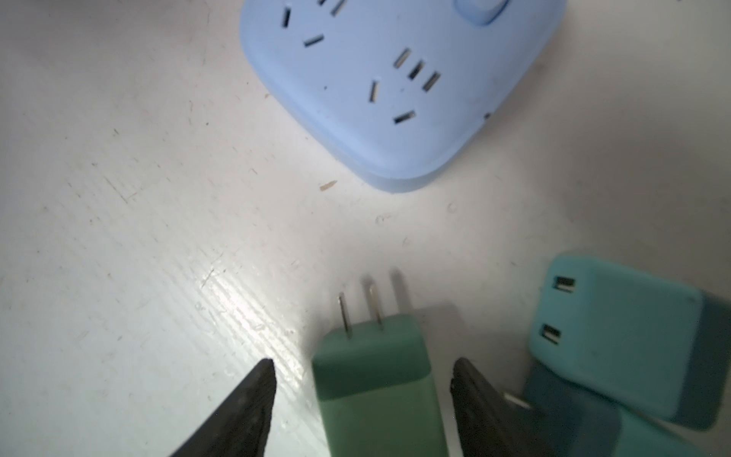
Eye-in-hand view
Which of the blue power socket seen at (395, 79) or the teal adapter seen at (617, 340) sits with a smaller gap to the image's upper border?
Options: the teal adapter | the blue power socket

the blue power socket

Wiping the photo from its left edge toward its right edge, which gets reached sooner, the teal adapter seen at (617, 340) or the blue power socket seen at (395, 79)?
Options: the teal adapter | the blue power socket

the blue power socket

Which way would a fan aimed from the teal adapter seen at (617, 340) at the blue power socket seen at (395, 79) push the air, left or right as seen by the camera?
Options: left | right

left

